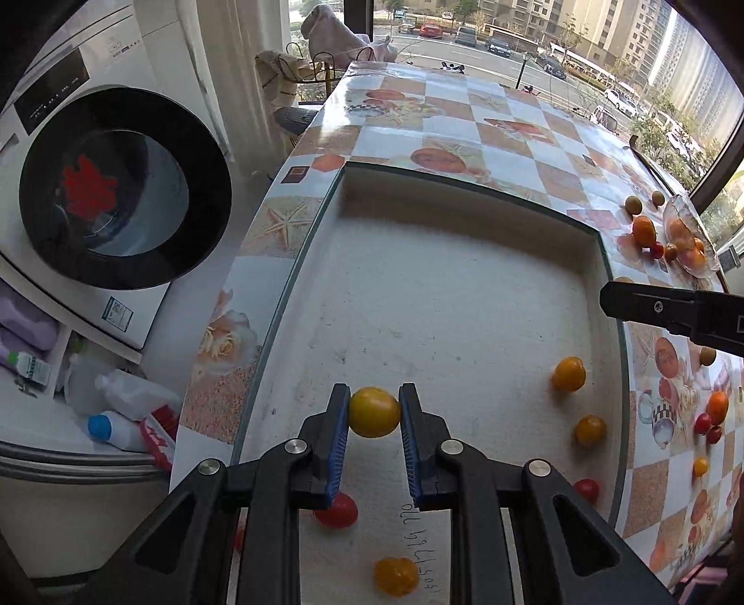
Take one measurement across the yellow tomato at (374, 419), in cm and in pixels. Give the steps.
True span ≈ 2.2 cm
Edges: (374, 386), (374, 438)
Apparent span = 438 − 386 = 52 px
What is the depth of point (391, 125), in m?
0.27
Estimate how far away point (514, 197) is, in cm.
18.0
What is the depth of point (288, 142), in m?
0.89
